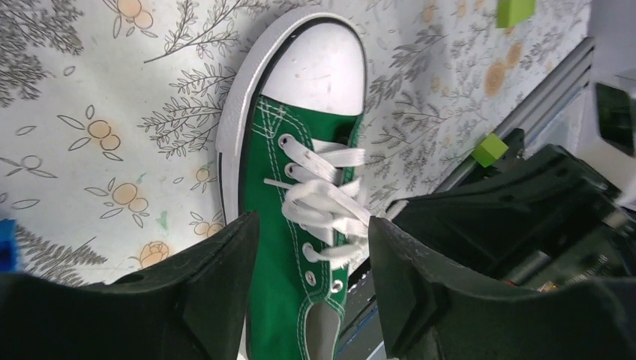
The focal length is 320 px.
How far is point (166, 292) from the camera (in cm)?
6.1
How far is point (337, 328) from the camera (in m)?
0.221
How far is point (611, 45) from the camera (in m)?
0.479
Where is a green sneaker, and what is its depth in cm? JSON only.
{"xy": [292, 110], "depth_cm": 17.7}
